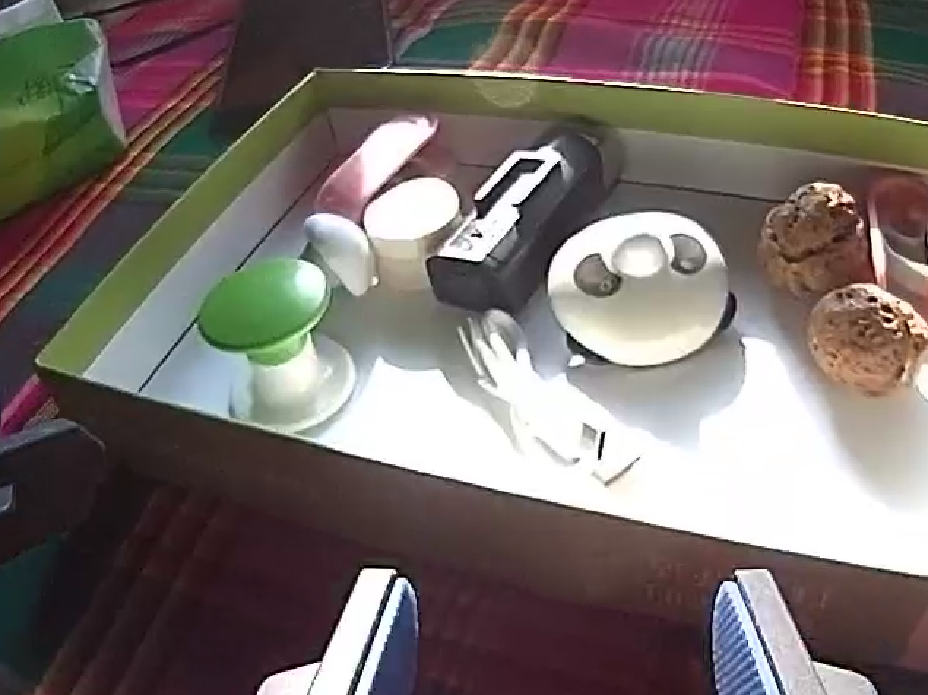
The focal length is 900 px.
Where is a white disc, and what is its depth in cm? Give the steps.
Position in the image: (640, 289)
Edge pixels: (548, 304), (728, 277)
Apparent span = √((728 - 548)² + (304 - 277)²) = 182 px
Actual span ≈ 4.5 cm
Distance from the camera = focal length × actual span / apparent span = 900 × 4.5 / 182 = 22.3 cm
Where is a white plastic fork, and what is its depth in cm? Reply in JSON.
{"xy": [520, 392], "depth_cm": 21.9}
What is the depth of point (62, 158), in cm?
30.8
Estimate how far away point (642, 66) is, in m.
0.334
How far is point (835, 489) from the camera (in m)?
0.191
